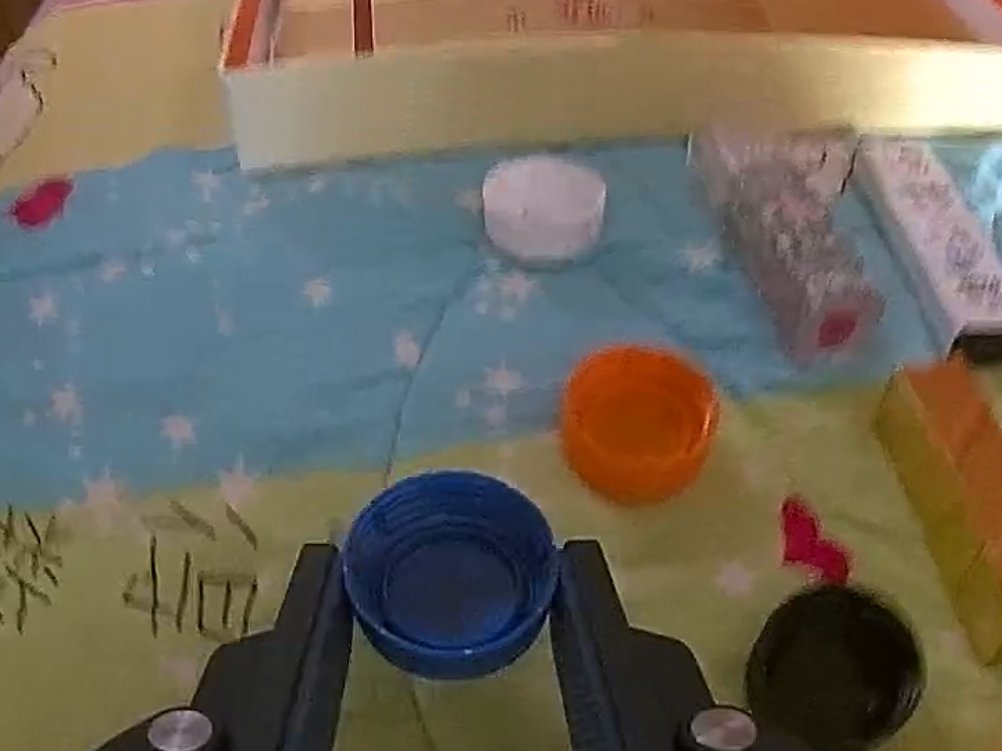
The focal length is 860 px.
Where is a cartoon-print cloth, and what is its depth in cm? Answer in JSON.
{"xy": [127, 370], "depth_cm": 18.5}
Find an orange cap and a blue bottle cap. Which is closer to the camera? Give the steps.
Orange cap: pixel (637, 408), depth ~ 16.6 cm
Blue bottle cap: pixel (450, 558), depth ~ 11.8 cm
Compare the depths: 11.8 < 16.6
Closer to the camera: blue bottle cap
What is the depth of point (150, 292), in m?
0.202
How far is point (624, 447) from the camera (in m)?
0.162
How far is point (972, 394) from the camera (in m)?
0.151
